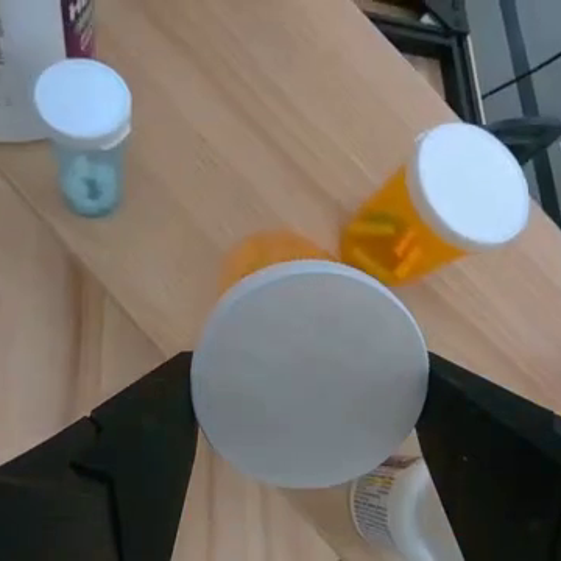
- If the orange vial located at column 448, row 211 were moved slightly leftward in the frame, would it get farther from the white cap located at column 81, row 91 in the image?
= no
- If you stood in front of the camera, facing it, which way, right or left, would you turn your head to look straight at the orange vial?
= left
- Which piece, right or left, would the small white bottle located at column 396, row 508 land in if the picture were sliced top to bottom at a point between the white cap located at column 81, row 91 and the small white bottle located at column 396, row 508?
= right
